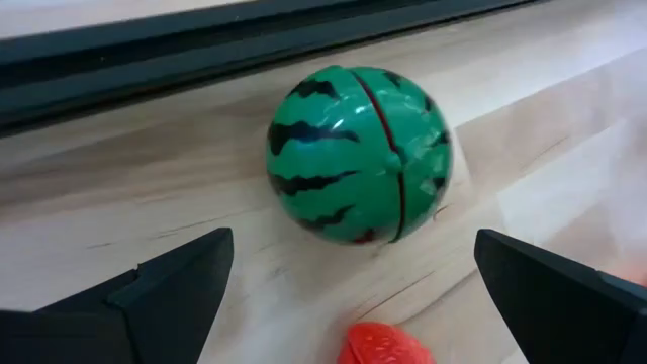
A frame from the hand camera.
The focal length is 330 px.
What's the distance from the claw tips to the striped dark-green melon (centimeters)? -> 3.4 cm
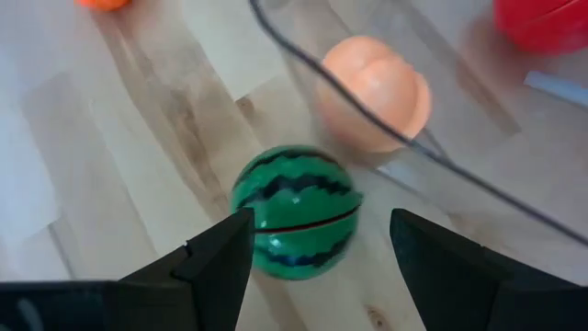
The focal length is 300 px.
What's the distance from the claw tips to the melon located at [296, 211] (centimeters)? -> 1.4 cm
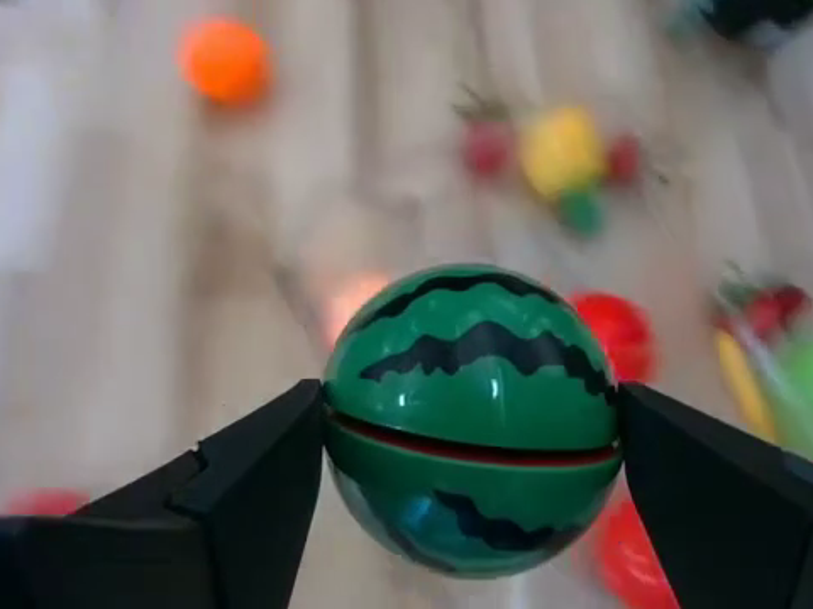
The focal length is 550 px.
What's the distance from the claw tips to the striped dark-green melon (centimeters)? -> 2.3 cm
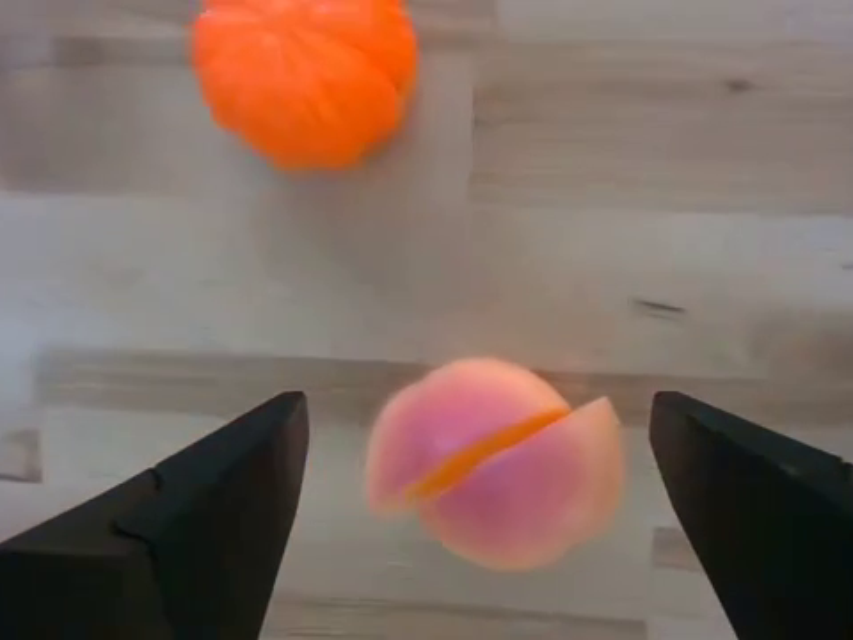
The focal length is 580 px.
What's the distance from the claw tips to the pink peach (centimeters)? -> 4.3 cm
